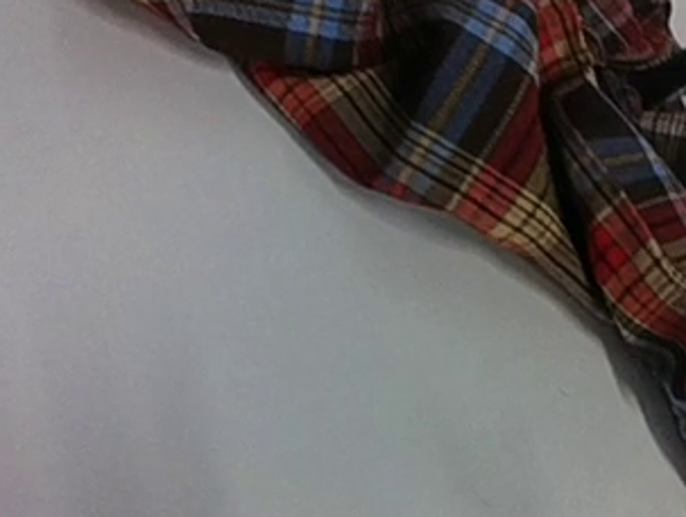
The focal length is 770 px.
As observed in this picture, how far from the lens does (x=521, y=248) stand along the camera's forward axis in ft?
1.00

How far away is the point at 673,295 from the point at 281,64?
7.37 inches

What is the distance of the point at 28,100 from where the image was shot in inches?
12.07

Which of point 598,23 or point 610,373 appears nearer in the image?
point 610,373

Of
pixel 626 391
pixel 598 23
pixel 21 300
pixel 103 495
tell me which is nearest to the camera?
pixel 103 495

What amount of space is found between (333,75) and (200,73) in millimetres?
64

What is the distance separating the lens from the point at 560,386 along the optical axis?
0.31 metres

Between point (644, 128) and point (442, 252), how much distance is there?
146mm

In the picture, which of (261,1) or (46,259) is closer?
(46,259)

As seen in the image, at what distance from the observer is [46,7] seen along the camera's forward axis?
336 mm

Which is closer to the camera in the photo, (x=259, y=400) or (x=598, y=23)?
(x=259, y=400)

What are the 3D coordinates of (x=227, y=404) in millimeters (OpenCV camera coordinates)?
(-41, 50, 265)

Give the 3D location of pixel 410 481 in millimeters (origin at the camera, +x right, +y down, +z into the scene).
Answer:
(23, 80, 268)

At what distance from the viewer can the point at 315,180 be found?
1.071 feet

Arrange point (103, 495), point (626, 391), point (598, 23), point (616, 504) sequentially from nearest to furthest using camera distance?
point (103, 495), point (616, 504), point (626, 391), point (598, 23)

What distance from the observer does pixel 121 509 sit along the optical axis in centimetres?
23.6

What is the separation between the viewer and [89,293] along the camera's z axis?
271 millimetres

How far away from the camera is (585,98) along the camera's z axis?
329 millimetres

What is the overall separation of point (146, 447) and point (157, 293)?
0.191 ft

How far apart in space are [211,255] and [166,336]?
39mm

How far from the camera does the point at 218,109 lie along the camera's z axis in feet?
1.09

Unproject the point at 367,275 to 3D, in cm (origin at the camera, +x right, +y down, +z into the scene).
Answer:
(1.0, 0.7, 30.9)

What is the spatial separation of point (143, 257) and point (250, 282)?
4.2 cm
